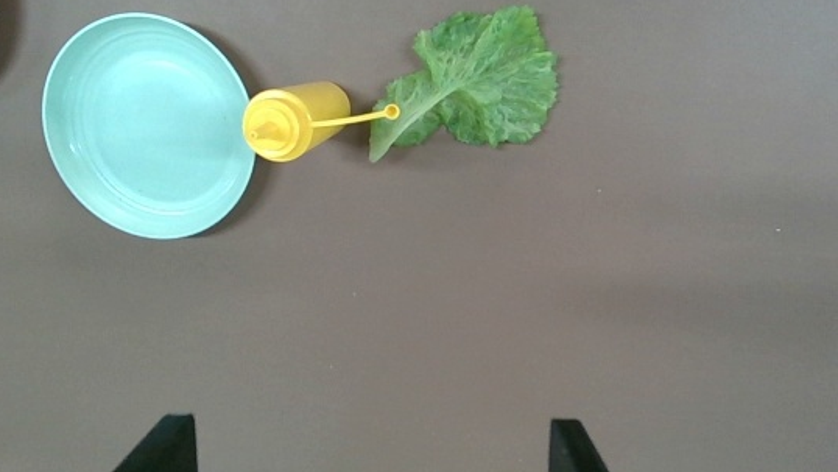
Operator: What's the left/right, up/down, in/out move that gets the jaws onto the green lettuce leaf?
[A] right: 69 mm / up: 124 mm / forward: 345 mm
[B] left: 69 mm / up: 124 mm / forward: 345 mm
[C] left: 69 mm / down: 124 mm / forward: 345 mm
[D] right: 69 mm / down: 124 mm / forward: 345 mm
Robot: [A] right: 69 mm / up: 124 mm / forward: 345 mm
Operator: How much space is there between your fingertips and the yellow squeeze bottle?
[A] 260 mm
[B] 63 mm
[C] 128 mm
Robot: [A] 260 mm
